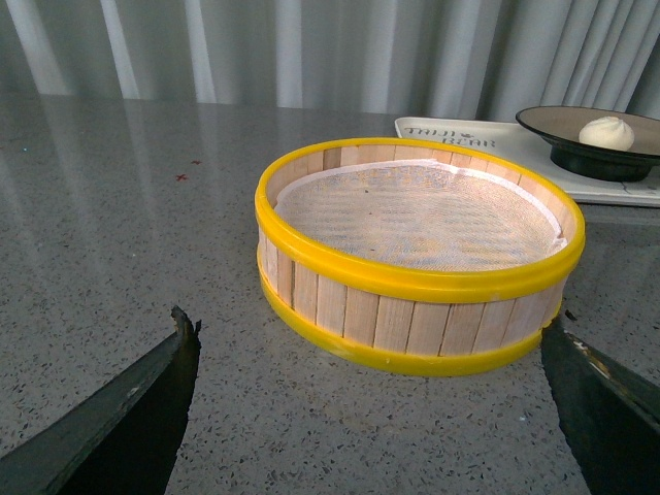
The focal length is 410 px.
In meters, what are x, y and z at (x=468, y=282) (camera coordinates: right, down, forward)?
(0.067, 0.014, 0.198)

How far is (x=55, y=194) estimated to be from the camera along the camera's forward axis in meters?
0.400

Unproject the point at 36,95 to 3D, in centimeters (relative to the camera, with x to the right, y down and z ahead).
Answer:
(-52.6, -28.4, 73.3)

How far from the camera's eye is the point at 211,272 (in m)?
0.301

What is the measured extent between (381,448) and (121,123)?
61.2cm

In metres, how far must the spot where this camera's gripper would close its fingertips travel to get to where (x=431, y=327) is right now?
0.118

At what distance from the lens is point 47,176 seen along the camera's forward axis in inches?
17.10

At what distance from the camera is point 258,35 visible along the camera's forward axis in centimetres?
69.2

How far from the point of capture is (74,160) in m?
0.477

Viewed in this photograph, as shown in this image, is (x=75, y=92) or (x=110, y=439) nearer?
(x=110, y=439)

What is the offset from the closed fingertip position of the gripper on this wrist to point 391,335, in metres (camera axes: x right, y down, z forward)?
(0.024, 0.022, 0.115)

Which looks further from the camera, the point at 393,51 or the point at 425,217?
the point at 393,51

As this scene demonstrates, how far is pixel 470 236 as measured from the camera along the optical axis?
1.017ft

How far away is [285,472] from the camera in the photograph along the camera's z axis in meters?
0.179

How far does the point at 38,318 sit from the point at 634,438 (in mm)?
297

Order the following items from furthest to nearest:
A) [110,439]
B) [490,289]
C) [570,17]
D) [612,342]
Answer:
[570,17]
[612,342]
[490,289]
[110,439]

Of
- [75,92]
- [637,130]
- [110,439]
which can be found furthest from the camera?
[75,92]

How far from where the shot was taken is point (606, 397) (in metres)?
0.078

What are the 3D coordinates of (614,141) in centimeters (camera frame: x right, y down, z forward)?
(32.3, -12.7, 46.2)

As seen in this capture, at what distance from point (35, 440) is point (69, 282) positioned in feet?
0.852

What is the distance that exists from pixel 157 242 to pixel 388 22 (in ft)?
1.751

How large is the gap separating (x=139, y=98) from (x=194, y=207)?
0.460 metres

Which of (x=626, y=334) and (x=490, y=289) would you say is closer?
(x=490, y=289)

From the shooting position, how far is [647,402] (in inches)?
2.83

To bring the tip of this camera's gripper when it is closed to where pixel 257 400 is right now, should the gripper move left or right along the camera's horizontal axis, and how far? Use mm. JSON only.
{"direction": "left", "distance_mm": 46}

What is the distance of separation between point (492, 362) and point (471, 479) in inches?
2.72

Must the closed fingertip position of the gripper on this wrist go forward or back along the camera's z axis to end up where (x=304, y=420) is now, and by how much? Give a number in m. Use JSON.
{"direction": "forward", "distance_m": 0.100}
